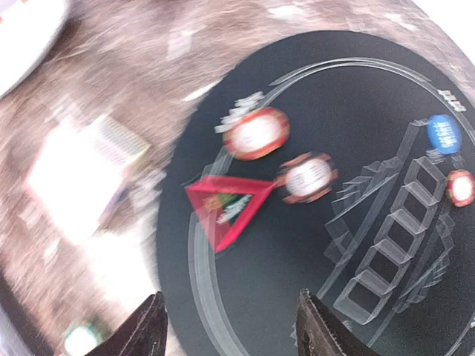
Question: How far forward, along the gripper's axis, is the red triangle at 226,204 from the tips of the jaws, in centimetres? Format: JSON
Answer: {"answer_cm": 11.8}

